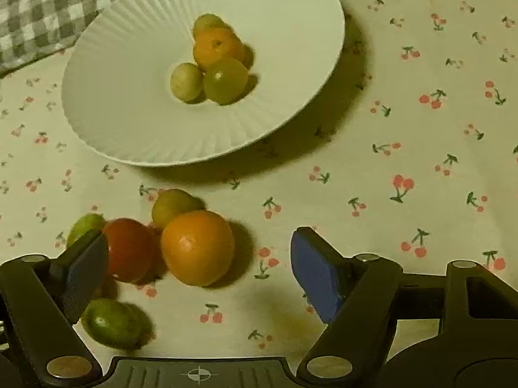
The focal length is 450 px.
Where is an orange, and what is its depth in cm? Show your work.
Pixel: (198, 244)
Opposite edges: (189, 212), (208, 285)
Size in the image = sqrt((208 - 189)**2 + (285 - 212)**2) = 75 px
Real size ~ 4.1 cm
Depth = focal length * real size / size in the image = 450 * 4.1 / 75 = 24.6 cm
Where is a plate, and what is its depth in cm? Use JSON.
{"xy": [118, 102], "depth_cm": 32.9}
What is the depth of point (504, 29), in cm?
26.4
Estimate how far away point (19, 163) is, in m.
0.37
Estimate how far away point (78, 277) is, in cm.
10.3
